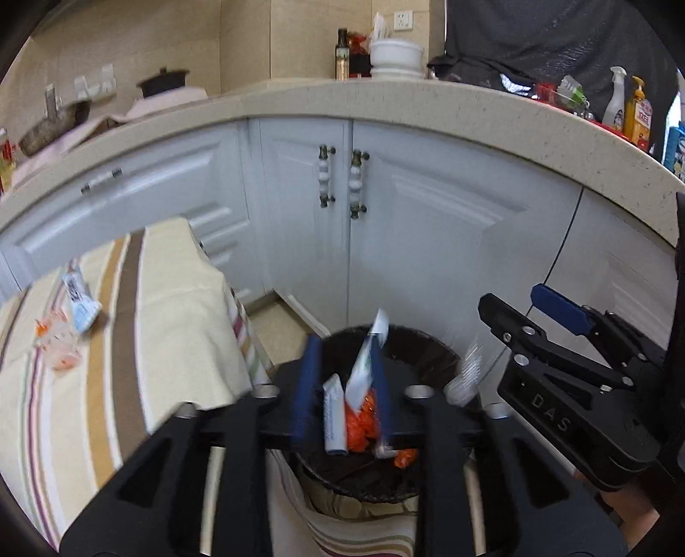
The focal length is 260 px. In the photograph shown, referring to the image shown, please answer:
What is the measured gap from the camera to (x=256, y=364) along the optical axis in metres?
0.258

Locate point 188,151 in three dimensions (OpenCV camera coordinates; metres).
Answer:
(-0.388, -0.313, 0.523)

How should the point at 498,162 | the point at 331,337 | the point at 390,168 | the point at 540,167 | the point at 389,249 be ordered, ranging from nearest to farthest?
the point at 540,167 < the point at 498,162 < the point at 390,168 < the point at 331,337 < the point at 389,249

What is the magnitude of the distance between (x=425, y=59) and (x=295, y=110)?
1.915 ft

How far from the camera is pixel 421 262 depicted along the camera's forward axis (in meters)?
0.391

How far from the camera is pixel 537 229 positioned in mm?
235

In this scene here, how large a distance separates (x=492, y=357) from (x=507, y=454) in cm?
36.5

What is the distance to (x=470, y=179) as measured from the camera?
273 millimetres

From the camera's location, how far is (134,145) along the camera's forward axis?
0.401 meters

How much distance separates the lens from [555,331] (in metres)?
0.252

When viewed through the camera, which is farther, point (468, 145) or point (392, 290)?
point (392, 290)

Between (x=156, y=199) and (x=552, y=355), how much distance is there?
74.5 cm

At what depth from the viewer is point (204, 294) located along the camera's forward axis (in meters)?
0.213

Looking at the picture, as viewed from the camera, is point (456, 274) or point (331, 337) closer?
point (456, 274)

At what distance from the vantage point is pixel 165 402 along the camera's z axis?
0.418 feet

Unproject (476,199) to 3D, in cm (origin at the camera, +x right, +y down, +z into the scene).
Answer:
(16.0, -9.3, 28.1)

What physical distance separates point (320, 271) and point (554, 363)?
22.61 inches

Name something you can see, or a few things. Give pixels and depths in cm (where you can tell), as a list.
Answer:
- striped tablecloth (171, 300): 20.2 cm
- white-green wrapper (364, 364)
- small packets (79, 300)
